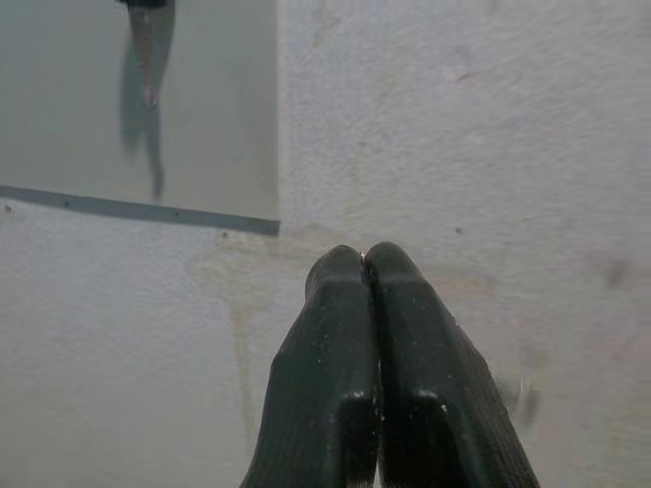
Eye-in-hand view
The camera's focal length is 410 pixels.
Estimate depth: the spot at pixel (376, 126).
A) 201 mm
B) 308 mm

A

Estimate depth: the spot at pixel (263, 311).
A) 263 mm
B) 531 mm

A

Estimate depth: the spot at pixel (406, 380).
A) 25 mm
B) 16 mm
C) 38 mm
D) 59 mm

D

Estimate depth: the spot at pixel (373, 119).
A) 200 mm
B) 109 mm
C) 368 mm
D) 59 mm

A

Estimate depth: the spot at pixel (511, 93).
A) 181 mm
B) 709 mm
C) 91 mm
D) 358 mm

A

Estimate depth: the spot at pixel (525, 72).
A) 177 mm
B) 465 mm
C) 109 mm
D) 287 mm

A

